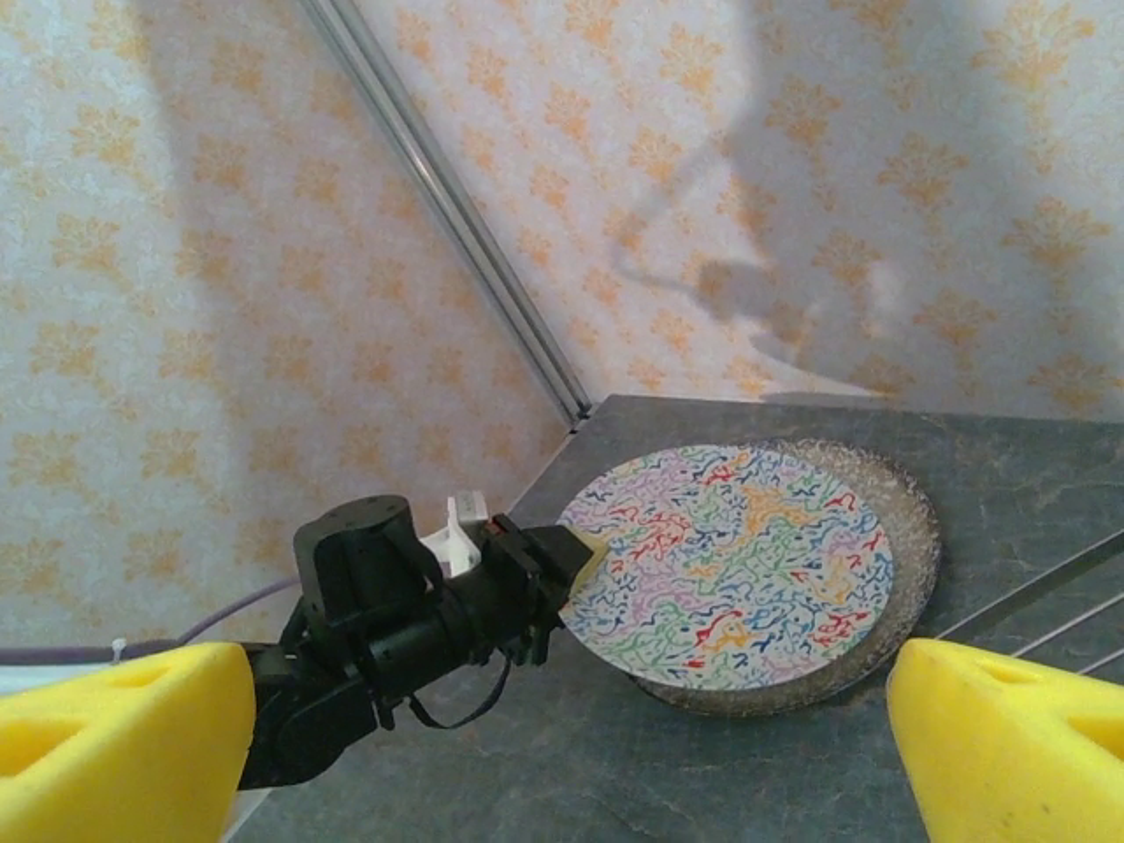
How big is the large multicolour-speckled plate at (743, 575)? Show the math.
True size ≈ 20.9 cm
Edges: (598, 569), (893, 569)
Size in pixels = 893 − 598 = 295 px
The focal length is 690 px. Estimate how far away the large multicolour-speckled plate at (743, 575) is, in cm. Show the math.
Distance = focal length × true size ÷ size in pixels = 690 × 20.9 ÷ 295 = 48.9 cm
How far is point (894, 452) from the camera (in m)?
0.59
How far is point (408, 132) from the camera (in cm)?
75.2
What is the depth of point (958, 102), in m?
0.43
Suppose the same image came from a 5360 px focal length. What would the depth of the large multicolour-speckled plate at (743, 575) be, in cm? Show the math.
Distance = focal length × true size ÷ size in pixels = 5360 × 20.9 ÷ 295 = 379.7 cm
